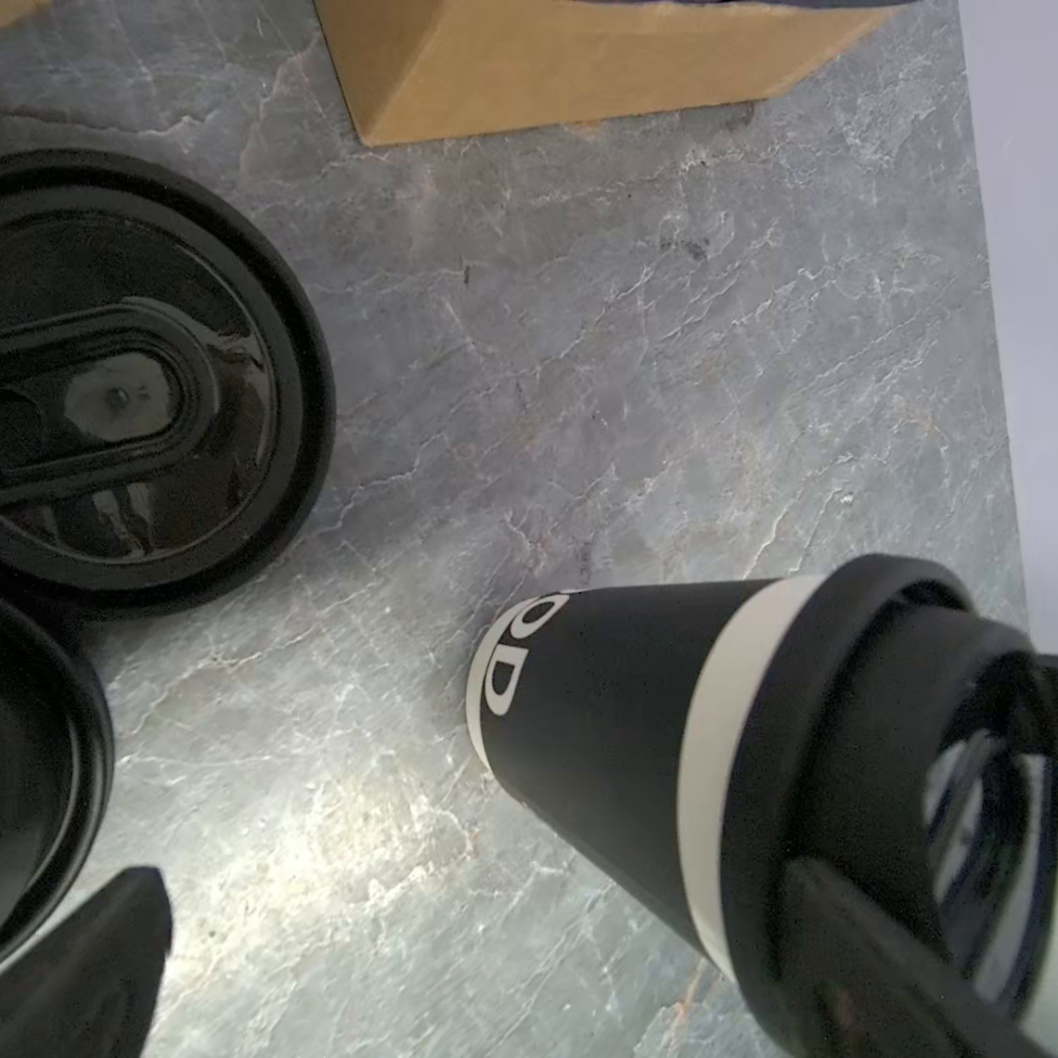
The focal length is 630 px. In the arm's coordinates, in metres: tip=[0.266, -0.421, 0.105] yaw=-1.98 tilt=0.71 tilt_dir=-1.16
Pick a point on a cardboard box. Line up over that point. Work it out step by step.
Cardboard box: pixel (445, 67)
Spot straight below the gripper: (287, 759)
Error right in the picture ≈ 0.026 m
Error up in the picture ≈ 0.164 m
Picture right, in the arm's axes = (cos(yaw), sin(yaw)) = (cos(-1.98), sin(-1.98)) = (-0.398, -0.917)
Picture up, in the arm's axes = (-sin(yaw), cos(yaw)) = (0.917, -0.398)
Move = error right * picture right + error up * picture up = 0.026 * (-0.398, -0.917) + 0.164 * (0.917, -0.398) = (0.140, -0.089) m
Target = tip + move = (0.266, -0.421) + (0.140, -0.089) = (0.406, -0.510) m
Distance to move = sqrt(0.140^2 + (-0.089)^2) = 0.166 m
Lined up already (within 0.02 m)? 0.166 >= 0.02, so no
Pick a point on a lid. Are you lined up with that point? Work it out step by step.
Lid: pixel (93, 373)
Spot straight below the gripper: (287, 759)
Error right in the picture ≈ -0.047 m
Error up in the picture ≈ 0.084 m
Picture right, in the arm's axes = (cos(yaw), sin(yaw)) = (cos(-1.98), sin(-1.98)) = (-0.398, -0.917)
Picture up, in the arm's axes = (-sin(yaw), cos(yaw)) = (0.917, -0.398)
Move = error right * picture right + error up * picture up = -0.047 * (-0.398, -0.917) + 0.084 * (0.917, -0.398) = (0.096, 0.010) m
Target = tip + move = (0.266, -0.421) + (0.096, 0.010) = (0.362, -0.411) m
Distance to move = sqrt(0.096^2 + 0.010^2) = 0.097 m
Lined up (within 0.02 m)? 0.097 >= 0.02, so no
